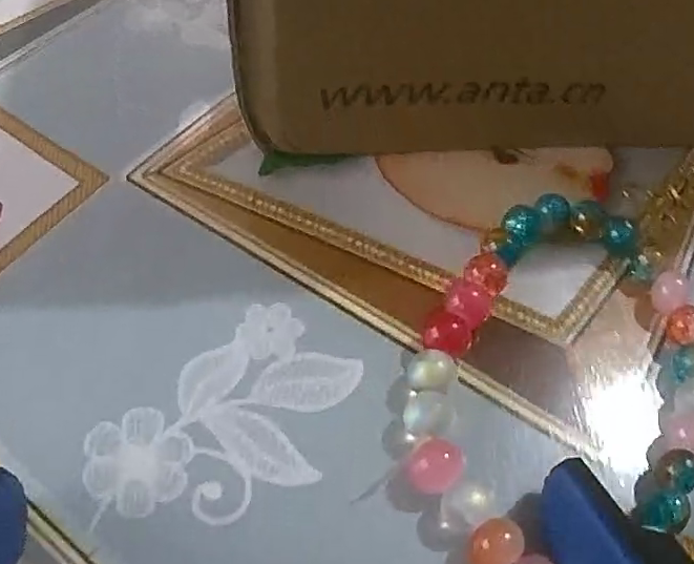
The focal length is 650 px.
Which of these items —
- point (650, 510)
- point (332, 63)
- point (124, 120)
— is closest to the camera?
point (650, 510)

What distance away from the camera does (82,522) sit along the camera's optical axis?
110mm

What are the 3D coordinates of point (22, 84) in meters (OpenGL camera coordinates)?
(-0.103, 0.064, -0.181)

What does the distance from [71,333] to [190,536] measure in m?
0.053

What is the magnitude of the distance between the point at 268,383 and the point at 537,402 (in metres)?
0.057

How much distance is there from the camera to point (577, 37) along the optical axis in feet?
0.490

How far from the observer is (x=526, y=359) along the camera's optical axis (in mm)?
137

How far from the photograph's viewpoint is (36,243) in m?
0.147

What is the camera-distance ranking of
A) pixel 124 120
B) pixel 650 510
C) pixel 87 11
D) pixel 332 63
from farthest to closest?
pixel 87 11
pixel 124 120
pixel 332 63
pixel 650 510

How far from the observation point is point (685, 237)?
16.1 cm

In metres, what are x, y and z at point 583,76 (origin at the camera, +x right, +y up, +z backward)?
(0.065, 0.055, -0.160)

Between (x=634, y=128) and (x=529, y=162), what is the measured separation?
3.8 centimetres

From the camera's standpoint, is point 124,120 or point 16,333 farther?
point 124,120

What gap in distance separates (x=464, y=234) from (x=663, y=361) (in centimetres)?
5.8

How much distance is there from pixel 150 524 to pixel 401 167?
0.355 ft

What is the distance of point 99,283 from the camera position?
142 millimetres

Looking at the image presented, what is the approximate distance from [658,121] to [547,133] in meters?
0.039

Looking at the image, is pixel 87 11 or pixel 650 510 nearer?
pixel 650 510

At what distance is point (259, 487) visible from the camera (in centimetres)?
11.8

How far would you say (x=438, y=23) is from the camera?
141mm

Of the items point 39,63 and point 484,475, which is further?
point 39,63

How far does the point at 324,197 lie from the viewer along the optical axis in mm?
161

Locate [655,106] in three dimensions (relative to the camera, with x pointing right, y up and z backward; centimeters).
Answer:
(9.3, 5.2, -17.2)
